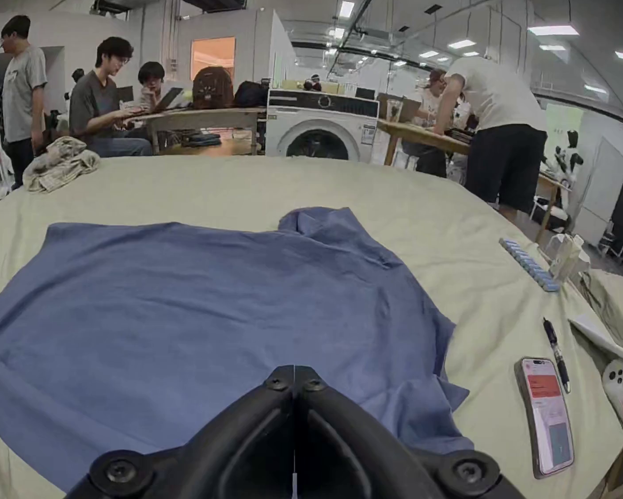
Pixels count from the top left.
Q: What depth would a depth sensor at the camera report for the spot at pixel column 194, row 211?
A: Roughly 46.2 cm
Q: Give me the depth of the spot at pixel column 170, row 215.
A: Roughly 44.2 cm
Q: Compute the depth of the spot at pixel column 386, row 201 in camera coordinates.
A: Roughly 61.7 cm
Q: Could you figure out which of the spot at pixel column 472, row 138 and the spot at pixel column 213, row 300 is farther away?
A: The spot at pixel column 472, row 138
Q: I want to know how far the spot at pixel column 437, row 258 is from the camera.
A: Roughly 41.8 cm
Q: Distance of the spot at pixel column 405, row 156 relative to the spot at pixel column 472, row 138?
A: Roughly 104.9 cm
